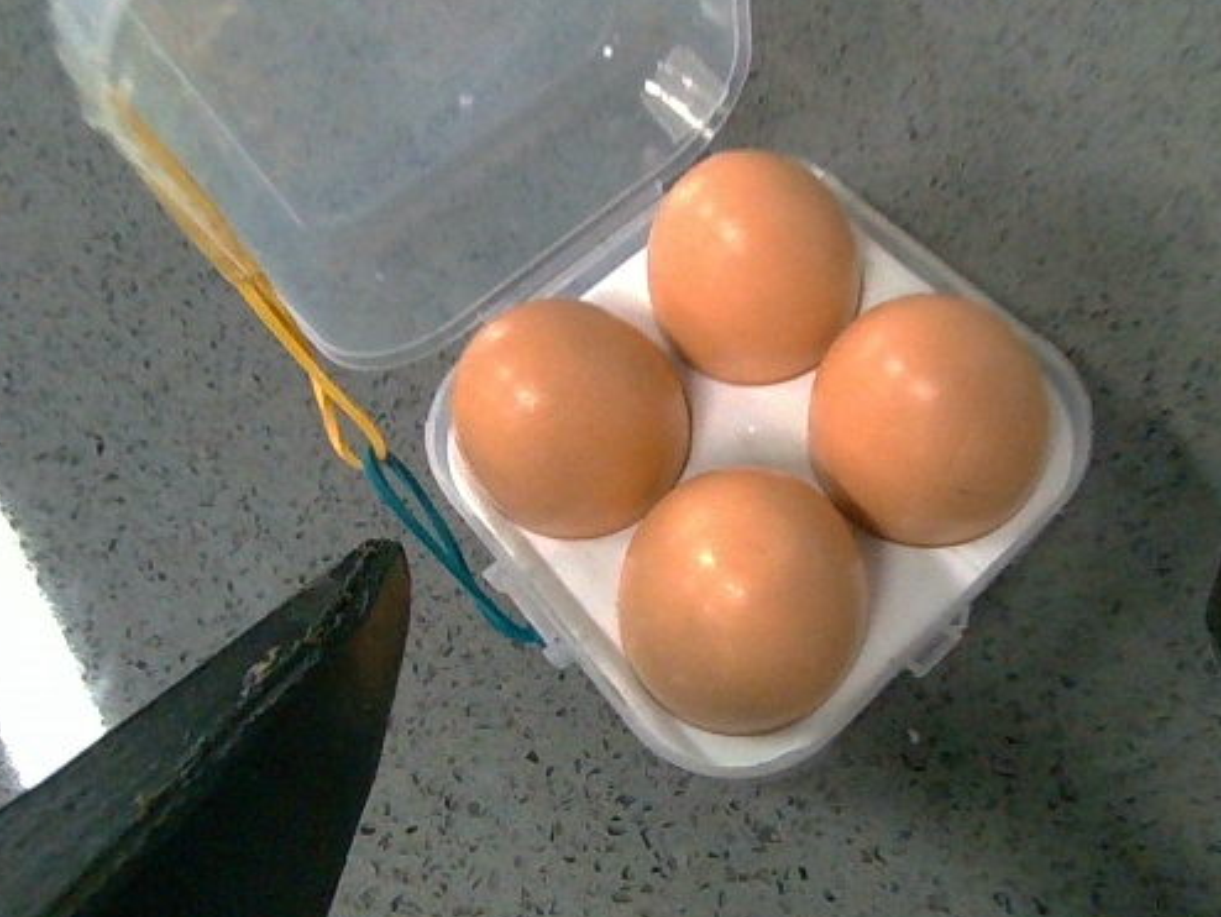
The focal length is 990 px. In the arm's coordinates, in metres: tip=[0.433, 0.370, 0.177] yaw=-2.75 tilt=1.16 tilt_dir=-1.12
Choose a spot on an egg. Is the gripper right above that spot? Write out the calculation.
Egg: pixel (742, 587)
Spot straight below the gripper: (817, 751)
Offset right in the picture ≈ -0.009 m
Offset up in the picture ≈ 0.017 m
Picture right, in the arm's axes = (cos(yaw), sin(yaw)) = (cos(-2.75), sin(-2.75)) = (-0.924, -0.382)
Picture up, in the arm's axes = (-sin(yaw), cos(yaw)) = (0.382, -0.924)
Move = offset right × picture right + offset up × picture up = -0.009 × (-0.924, -0.382) + 0.017 × (0.382, -0.924) = (0.015, -0.012) m
Target = tip + move = (0.433, 0.370) + (0.015, -0.012) = (0.448, 0.358) m
Distance to move = √(0.015² + (-0.012)²) = 0.019 m
Lined up (within 0.02 m)? 0.019 < 0.02, so yes
